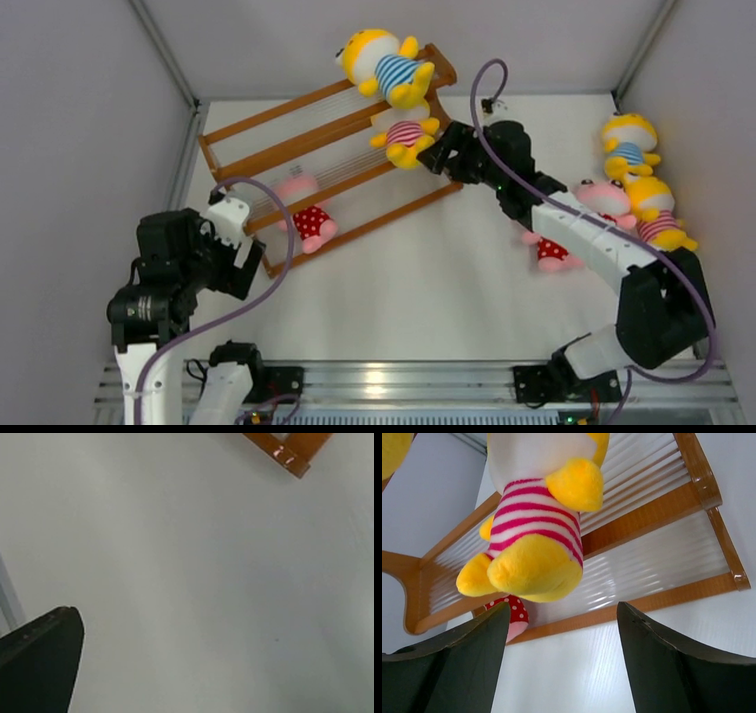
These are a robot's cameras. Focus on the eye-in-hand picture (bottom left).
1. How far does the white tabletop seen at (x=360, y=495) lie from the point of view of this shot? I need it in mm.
342 mm
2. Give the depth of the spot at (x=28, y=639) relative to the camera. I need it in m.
0.119 m
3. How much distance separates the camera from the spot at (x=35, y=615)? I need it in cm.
43.0 cm
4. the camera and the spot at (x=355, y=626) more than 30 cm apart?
yes
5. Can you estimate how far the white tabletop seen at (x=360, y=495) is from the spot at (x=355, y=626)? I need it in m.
0.087 m
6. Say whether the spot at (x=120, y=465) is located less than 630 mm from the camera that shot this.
yes
